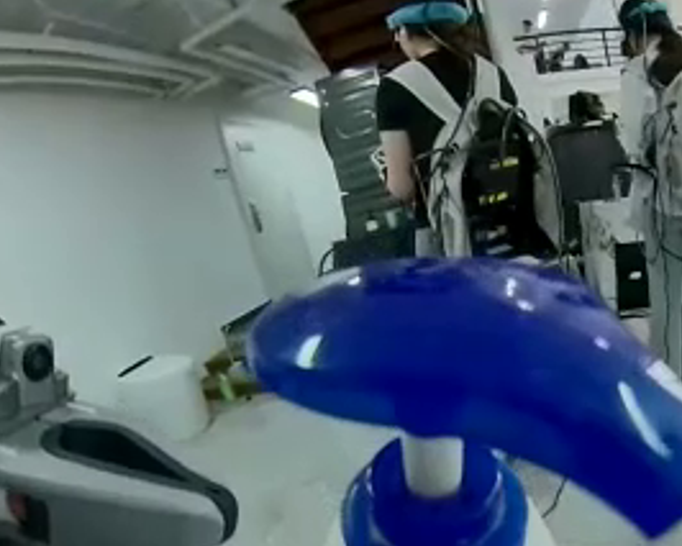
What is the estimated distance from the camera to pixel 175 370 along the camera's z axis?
2364 mm

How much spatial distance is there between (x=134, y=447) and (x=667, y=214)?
1562 millimetres

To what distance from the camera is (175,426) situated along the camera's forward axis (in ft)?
7.69

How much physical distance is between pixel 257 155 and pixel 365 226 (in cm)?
274.4

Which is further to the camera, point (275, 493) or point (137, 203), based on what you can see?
point (137, 203)

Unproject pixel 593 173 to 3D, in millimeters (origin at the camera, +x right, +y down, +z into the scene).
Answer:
(1626, -776, 2335)

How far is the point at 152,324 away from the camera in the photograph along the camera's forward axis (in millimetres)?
3055

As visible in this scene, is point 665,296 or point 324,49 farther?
point 324,49

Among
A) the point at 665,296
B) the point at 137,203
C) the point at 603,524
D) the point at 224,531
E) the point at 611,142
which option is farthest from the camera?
the point at 137,203

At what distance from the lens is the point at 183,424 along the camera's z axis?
235.7cm

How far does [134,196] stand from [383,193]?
1.96 m

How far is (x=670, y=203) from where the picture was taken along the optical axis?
1075 mm

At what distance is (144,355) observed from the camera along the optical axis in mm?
2903

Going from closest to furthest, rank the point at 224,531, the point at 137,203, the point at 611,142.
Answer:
the point at 224,531
the point at 611,142
the point at 137,203

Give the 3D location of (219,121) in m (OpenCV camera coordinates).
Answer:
(-1.318, -1.634, 4.379)

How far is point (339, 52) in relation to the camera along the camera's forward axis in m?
3.49

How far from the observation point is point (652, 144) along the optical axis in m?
1.11

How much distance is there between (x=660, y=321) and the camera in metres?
1.21

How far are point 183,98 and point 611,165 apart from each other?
3.78 meters

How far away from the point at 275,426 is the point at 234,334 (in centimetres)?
176.0

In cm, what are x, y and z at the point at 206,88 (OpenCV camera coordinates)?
(-132.5, -180.1, 389.9)

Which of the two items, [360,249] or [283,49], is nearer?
[360,249]

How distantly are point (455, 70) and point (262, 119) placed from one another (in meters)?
4.55
